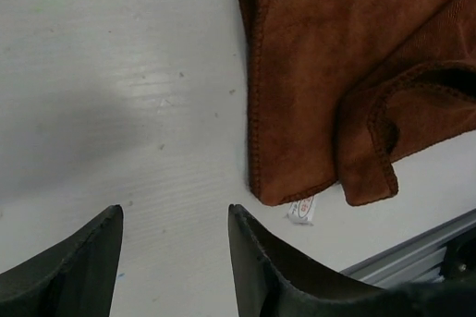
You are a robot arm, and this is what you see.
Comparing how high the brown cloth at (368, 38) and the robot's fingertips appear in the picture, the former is higher.
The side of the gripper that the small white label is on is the right.
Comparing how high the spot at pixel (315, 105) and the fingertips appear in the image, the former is higher.
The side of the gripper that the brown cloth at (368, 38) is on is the right.
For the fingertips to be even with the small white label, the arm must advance 6.2 centimeters.
